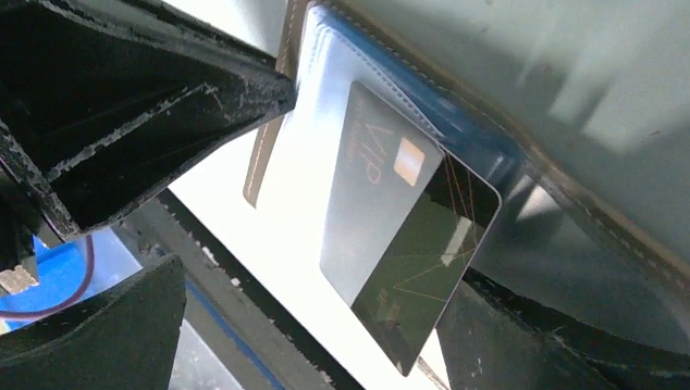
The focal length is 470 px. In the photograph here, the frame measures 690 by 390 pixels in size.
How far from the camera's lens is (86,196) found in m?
0.12

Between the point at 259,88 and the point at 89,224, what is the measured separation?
0.06 m

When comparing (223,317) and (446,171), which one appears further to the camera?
(223,317)

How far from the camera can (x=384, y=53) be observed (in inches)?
4.97

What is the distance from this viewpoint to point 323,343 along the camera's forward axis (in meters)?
0.23

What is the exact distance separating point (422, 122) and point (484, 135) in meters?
0.01

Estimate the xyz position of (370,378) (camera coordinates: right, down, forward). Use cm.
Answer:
(1.2, 8.6, 21.7)

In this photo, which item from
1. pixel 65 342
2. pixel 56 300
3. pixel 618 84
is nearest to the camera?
pixel 65 342

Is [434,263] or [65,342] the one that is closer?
[65,342]

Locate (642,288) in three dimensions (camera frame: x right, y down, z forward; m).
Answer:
(0.069, 0.022, 0.113)

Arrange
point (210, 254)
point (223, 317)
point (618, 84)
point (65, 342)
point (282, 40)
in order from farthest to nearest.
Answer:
point (223, 317) > point (210, 254) > point (282, 40) > point (618, 84) > point (65, 342)

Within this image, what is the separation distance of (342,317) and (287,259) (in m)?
0.04

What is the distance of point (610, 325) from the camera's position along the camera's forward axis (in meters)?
0.12

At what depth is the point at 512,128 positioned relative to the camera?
0.12 metres

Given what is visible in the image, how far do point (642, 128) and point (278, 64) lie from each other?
0.11 metres

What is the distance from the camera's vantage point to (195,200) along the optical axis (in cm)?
26.6

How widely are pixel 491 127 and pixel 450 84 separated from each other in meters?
0.02

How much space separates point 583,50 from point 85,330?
11.1 centimetres

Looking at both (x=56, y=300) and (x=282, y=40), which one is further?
(x=56, y=300)

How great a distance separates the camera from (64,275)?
1.863ft

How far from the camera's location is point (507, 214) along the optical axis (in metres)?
0.13

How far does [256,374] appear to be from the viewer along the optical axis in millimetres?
311

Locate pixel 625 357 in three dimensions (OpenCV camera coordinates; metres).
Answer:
(0.041, 0.024, 0.071)
